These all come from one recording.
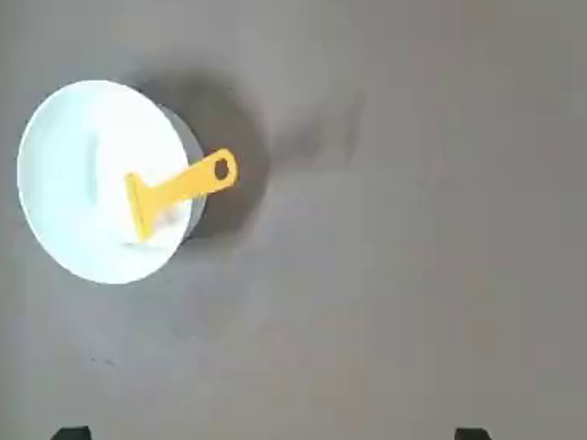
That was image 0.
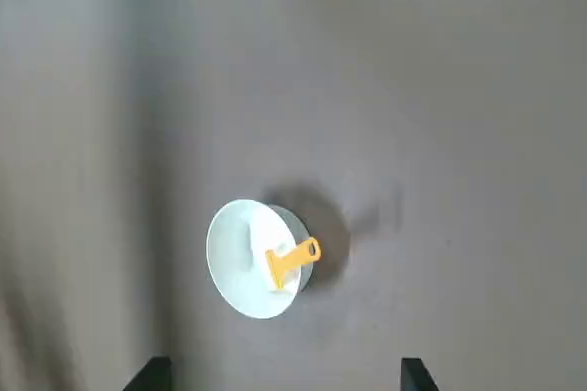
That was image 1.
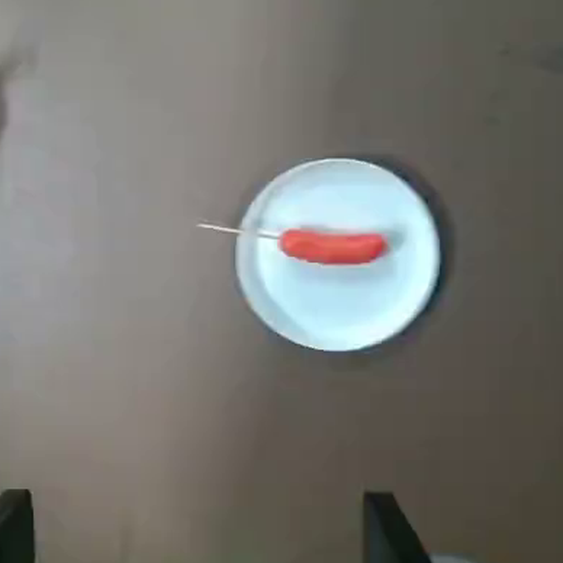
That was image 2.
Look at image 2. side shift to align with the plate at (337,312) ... Right 11.0 centimeters.
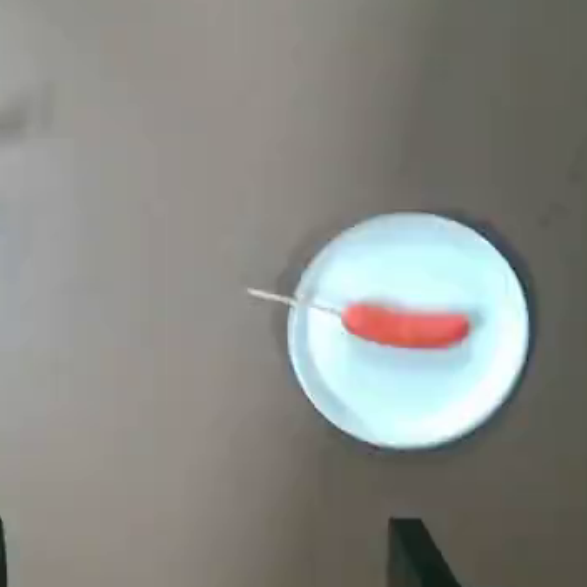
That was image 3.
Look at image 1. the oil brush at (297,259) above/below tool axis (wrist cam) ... Up 0.4 centimeters.
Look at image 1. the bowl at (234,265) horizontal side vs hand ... Left.
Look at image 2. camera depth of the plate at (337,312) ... 55.5 centimeters.
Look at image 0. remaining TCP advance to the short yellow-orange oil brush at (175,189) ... 19.0 centimeters.
